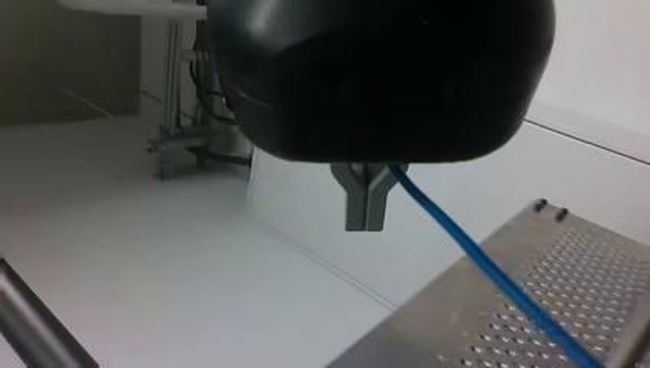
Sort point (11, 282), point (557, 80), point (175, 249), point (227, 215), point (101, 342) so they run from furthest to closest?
point (227, 215)
point (175, 249)
point (557, 80)
point (101, 342)
point (11, 282)

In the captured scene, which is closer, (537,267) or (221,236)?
(537,267)

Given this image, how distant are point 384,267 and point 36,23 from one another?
178.3cm

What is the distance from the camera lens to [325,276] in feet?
5.10

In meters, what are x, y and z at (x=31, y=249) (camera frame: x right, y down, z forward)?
(-0.875, 0.148, 1.369)

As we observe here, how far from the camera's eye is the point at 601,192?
1032 mm

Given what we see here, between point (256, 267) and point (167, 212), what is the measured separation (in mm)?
436

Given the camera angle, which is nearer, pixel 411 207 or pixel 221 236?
pixel 411 207

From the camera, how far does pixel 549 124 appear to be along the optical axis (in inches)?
42.55

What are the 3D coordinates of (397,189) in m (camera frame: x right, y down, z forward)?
(0.197, -0.027, 1.360)

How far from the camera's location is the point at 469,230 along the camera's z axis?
4.088 ft

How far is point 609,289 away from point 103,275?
1266 millimetres

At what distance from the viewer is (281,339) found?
4.075 feet

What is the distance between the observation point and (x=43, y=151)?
1.93 metres

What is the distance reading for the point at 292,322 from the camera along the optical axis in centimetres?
131.3

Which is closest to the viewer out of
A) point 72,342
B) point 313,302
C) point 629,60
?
point 72,342

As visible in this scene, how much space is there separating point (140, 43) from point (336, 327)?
1820mm

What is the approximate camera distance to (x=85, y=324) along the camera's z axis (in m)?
1.14

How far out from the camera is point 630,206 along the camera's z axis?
1003 mm

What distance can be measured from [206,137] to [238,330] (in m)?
1.00

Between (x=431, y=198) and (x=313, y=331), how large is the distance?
0.49m

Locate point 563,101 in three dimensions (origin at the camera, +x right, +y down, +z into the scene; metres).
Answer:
(0.634, -0.263, 1.273)

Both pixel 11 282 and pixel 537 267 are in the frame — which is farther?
pixel 537 267
